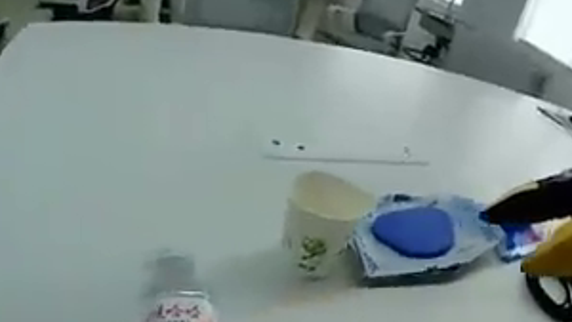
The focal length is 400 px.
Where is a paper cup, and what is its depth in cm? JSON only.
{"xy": [328, 220], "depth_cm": 31.6}
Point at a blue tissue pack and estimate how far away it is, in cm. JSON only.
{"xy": [418, 239], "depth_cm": 43.1}
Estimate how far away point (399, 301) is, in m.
0.374
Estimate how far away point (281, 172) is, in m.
0.498
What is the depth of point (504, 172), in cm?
70.7
